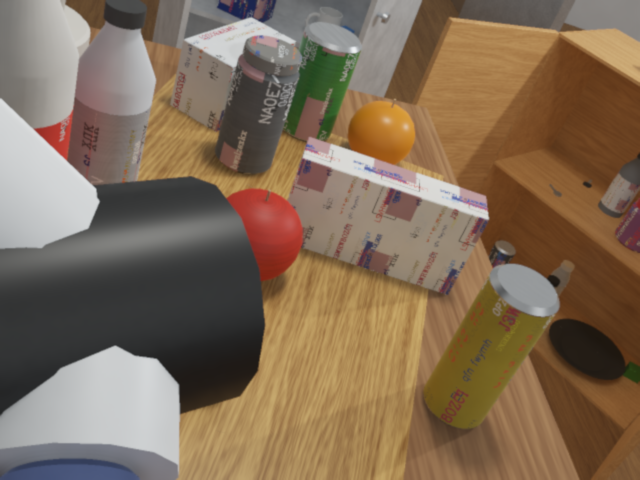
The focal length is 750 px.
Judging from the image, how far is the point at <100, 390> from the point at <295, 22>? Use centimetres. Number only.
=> 205.7
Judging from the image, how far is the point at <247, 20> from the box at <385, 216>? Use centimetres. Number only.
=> 34.6
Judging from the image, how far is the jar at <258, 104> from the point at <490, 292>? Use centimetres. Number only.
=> 31.4
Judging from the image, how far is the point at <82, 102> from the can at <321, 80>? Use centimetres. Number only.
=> 31.0
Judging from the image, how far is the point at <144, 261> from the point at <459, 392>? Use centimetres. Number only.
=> 34.2
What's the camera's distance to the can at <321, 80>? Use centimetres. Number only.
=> 81.4
